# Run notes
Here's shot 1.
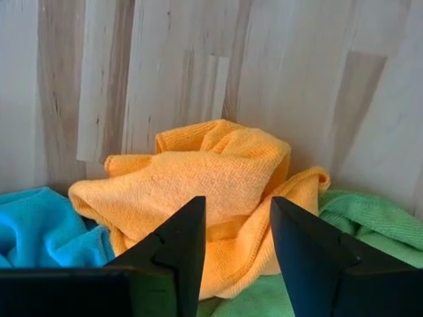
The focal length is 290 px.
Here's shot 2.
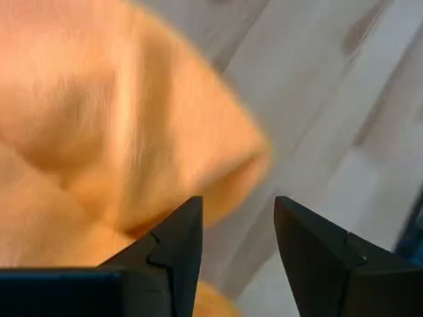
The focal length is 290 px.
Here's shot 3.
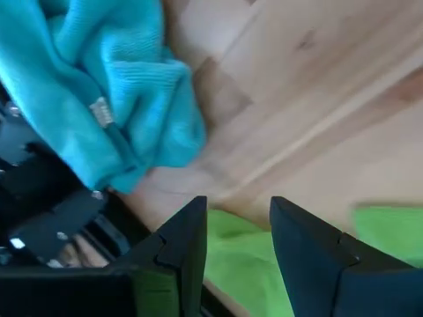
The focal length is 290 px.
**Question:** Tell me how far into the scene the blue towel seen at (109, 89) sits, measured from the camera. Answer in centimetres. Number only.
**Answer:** 19.3

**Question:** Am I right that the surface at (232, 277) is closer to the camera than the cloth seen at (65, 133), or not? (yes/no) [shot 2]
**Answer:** no

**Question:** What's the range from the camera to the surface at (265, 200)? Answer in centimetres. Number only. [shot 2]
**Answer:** 20.6

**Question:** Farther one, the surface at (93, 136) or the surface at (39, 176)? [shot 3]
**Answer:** surface at (39, 176)

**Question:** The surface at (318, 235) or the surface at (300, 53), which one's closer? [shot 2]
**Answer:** surface at (318, 235)

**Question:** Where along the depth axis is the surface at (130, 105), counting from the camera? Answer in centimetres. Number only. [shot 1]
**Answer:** 25.9

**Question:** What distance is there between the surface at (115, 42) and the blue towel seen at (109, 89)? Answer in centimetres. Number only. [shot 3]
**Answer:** 3.1

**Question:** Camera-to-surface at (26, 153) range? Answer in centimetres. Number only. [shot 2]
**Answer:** 15.1

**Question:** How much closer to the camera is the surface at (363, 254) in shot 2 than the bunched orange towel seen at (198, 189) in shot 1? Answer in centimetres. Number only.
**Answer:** 14.3

